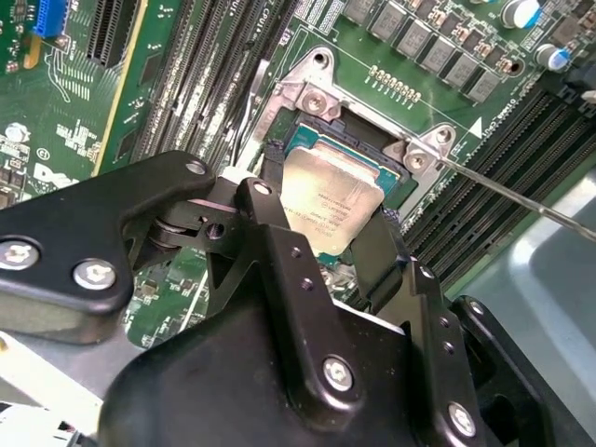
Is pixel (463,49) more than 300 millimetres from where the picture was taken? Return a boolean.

False

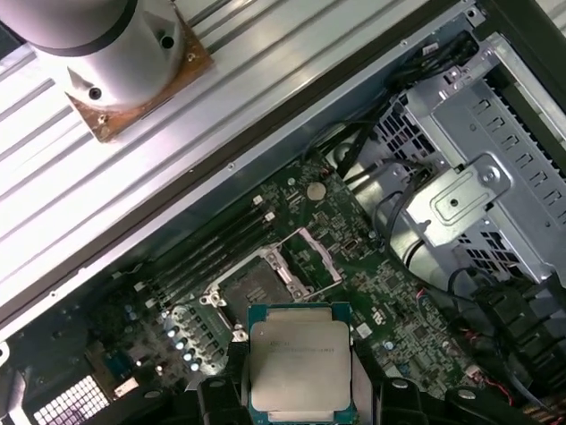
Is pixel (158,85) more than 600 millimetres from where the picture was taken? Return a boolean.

False

